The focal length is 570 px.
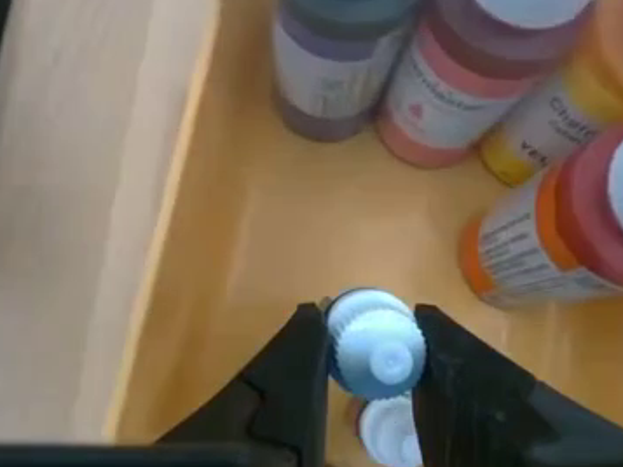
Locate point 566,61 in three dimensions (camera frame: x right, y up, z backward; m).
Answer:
(0.058, 0.039, -0.129)

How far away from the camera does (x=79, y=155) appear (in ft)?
0.607

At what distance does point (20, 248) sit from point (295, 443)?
0.148m

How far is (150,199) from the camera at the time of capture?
18.3cm

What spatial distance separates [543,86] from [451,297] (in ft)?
0.230

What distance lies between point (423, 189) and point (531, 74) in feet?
0.221

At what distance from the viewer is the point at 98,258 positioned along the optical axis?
17.9 centimetres

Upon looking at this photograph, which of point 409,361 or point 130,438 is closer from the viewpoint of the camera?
point 409,361

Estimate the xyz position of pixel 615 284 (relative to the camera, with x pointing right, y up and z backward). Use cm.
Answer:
(6.3, -1.1, -11.6)

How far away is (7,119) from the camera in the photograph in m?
0.187

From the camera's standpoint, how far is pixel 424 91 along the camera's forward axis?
143 mm

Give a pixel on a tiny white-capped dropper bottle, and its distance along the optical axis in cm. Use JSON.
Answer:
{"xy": [374, 338], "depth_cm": 8.9}

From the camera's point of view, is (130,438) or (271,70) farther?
(271,70)

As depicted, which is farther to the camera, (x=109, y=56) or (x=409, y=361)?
(x=109, y=56)

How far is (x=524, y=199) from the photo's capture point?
0.139 metres

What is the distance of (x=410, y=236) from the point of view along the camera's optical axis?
183mm

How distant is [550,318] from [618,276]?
7.3 cm

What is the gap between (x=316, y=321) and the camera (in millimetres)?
97
